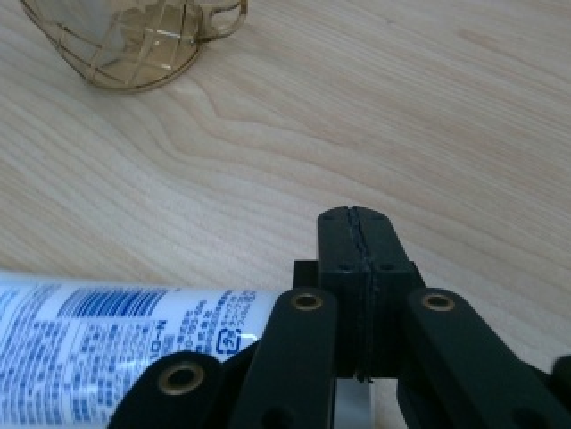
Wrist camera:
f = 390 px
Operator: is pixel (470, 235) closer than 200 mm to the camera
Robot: Yes
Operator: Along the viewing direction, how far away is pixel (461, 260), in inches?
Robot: 5.3
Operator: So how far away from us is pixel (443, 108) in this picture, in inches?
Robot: 6.6
